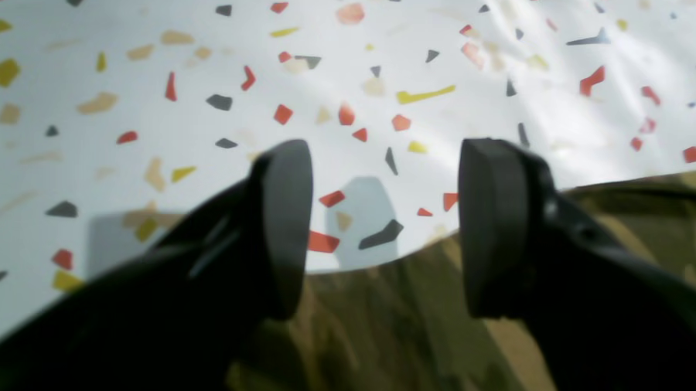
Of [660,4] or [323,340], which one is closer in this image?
[323,340]

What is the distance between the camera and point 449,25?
209 mm

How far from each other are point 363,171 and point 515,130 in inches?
2.95

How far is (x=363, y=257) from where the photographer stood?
17.0 centimetres

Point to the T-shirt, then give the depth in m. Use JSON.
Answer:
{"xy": [396, 358], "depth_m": 0.151}

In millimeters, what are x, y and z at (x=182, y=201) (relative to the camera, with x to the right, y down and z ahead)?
(-65, 2, 175)

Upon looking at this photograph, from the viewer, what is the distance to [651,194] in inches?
6.72

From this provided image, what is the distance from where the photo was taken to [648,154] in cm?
18.8

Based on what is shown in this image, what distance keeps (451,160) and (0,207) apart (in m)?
0.177

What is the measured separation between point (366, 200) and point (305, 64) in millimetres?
72

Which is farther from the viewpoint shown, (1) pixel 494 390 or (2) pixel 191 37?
(2) pixel 191 37

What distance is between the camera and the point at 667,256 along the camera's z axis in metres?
0.162

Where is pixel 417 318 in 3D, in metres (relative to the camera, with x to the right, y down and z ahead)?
(0.026, 0.046, 0.155)

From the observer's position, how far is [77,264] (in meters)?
0.166

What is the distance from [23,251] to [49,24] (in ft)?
0.332

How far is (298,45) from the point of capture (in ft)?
0.661

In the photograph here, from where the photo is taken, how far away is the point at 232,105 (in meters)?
0.190
